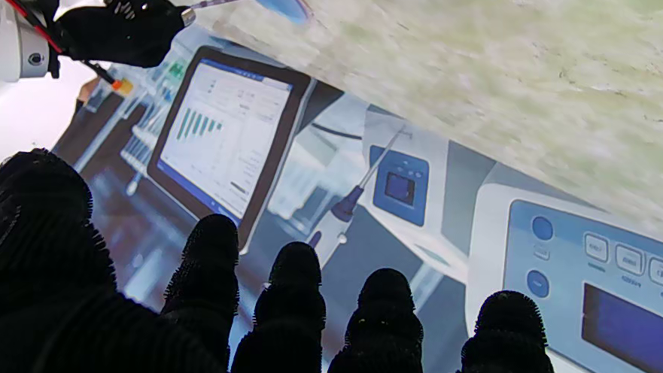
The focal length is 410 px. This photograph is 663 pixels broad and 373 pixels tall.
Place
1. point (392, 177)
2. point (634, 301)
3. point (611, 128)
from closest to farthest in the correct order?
1. point (611, 128)
2. point (634, 301)
3. point (392, 177)

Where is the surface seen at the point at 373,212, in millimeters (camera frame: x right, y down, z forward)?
(65, 41, 694)

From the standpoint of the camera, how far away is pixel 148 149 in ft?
3.163

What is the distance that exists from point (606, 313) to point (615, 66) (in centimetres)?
38.7

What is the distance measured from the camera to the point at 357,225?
2.288 feet

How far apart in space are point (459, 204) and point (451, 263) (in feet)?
0.289

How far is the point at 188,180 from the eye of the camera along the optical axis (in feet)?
2.892

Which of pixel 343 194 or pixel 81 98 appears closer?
pixel 343 194

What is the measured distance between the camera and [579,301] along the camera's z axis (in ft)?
1.812

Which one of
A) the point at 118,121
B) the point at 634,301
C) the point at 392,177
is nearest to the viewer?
the point at 634,301

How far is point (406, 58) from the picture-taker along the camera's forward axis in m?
0.421

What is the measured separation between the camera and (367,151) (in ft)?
2.419

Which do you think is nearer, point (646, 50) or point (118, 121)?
point (646, 50)

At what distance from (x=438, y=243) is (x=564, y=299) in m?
0.160

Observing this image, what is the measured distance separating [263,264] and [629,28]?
62.0 centimetres

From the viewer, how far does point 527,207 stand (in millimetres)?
616

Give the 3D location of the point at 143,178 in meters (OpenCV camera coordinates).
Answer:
(-0.453, -0.019, 0.936)

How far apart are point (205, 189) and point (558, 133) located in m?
0.652

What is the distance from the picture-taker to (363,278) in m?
0.662

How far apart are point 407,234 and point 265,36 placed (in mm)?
384

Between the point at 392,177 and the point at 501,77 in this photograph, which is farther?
the point at 392,177

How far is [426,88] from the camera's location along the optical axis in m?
0.473

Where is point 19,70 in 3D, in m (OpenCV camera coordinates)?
(-0.273, -0.102, 0.320)
